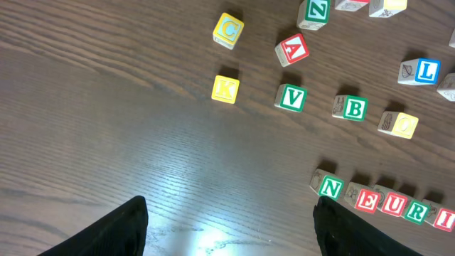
To reach the small wooden cube at pixel <399, 123> starting at the yellow cube at pixel <226, 84>, which would be the wrong way to move in the image, right or left? -> Left
From the camera's viewpoint, on which side of the small wooden cube at pixel <399, 123> is the yellow cube at pixel <226, 84> not located: right or left? -> Right
Taking image rows numbered from the top, is the row of the yellow cube at pixel <226, 84> minus the row of the small wooden cube at pixel <399, 123> positive or negative? -> Negative
Printing this photo line by line beginning at the top, would the small wooden cube at pixel <399, 123> start printing earlier than the yellow cube at pixel <226, 84>? -> No
